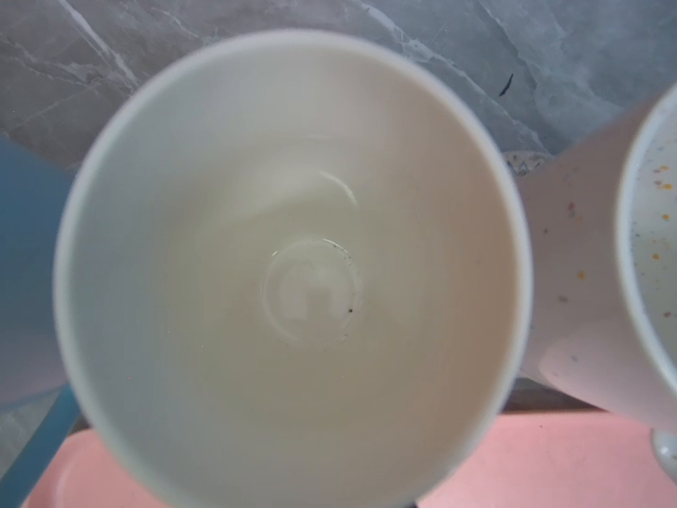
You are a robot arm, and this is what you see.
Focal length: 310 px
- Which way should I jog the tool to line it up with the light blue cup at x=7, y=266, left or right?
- left
